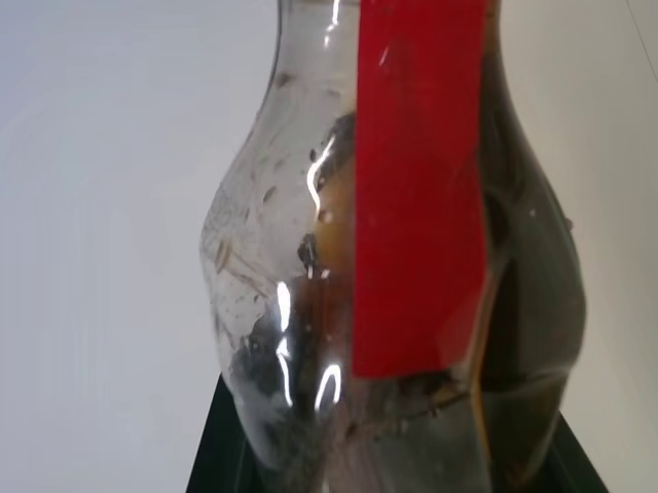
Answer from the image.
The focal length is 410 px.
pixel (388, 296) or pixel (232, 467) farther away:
pixel (388, 296)
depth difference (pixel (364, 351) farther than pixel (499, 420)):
6.1 centimetres
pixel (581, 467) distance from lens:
6.9 centimetres
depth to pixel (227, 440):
6.2 centimetres
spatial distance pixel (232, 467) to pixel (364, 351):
6.3 centimetres
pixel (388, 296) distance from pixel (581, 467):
8.3 centimetres
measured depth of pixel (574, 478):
7.0 centimetres
